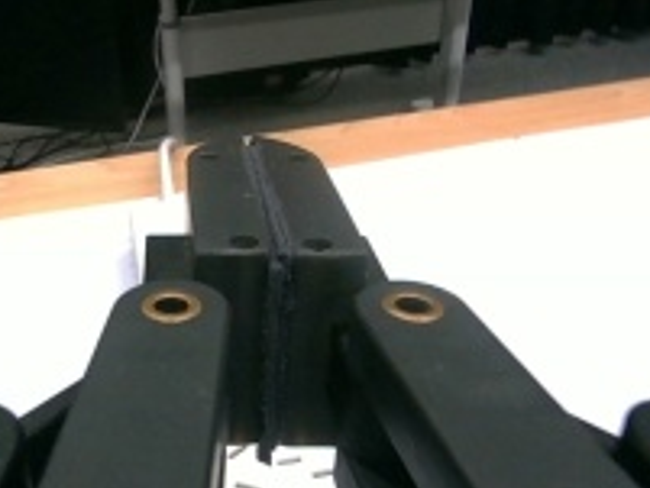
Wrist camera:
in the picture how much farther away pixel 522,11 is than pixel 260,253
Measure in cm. 242.5 cm
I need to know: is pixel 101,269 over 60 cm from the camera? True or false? false
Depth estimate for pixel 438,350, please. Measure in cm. 7.3 cm
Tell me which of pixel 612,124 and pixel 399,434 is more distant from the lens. pixel 612,124
